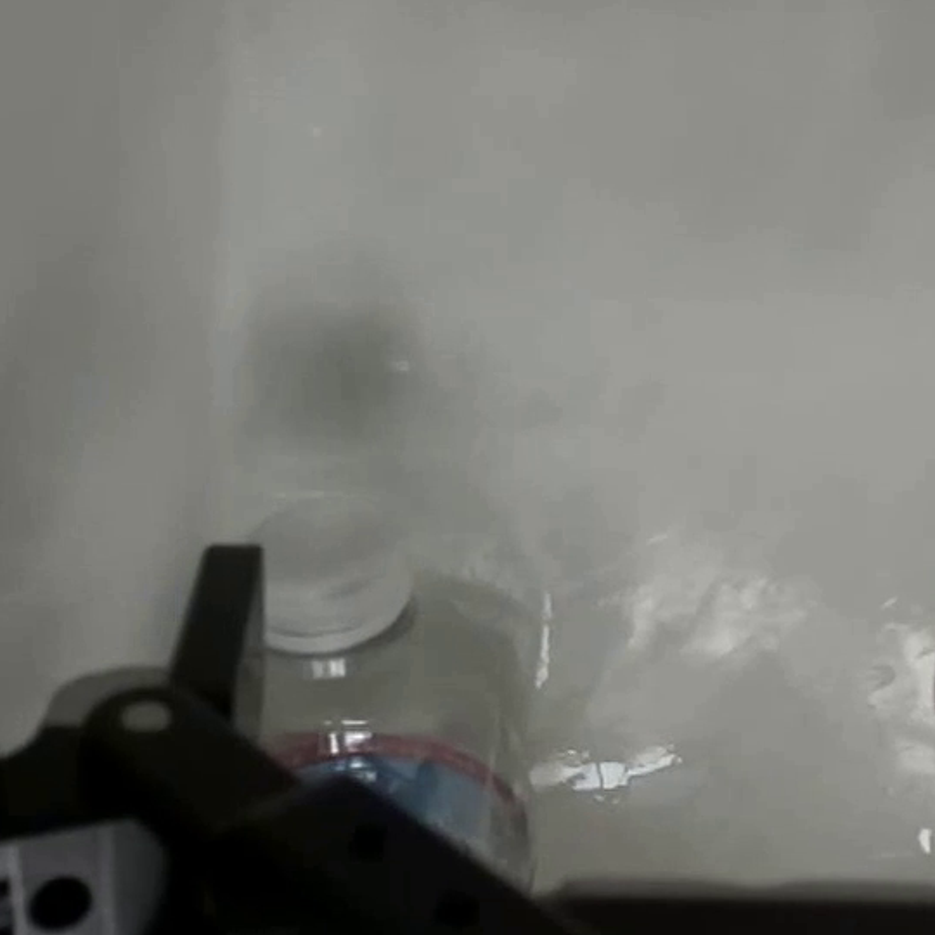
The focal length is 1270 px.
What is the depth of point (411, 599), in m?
0.235
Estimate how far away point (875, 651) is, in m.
0.229
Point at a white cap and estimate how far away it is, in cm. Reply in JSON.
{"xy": [340, 579], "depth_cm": 23.1}
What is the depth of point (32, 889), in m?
0.115
